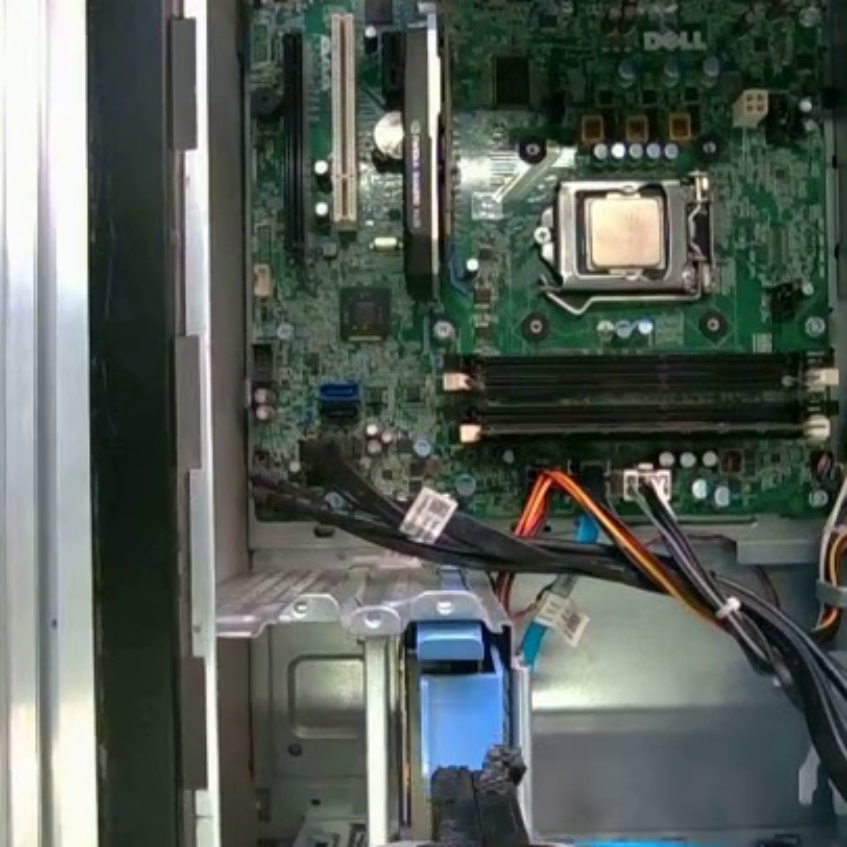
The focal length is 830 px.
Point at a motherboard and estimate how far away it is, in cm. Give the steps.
Location: (537, 188)
Edge pixels: (251, 244), (827, 244)
Size in pixels = 827 - 251 = 576 px
Physical size: about 24.4 cm
Distance from the camera = focal length * physical size / size in pixels = 830 * 24.4 / 576 = 35.2 cm
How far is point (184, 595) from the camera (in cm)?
19.3
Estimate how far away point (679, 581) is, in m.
0.295
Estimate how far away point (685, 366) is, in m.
0.341
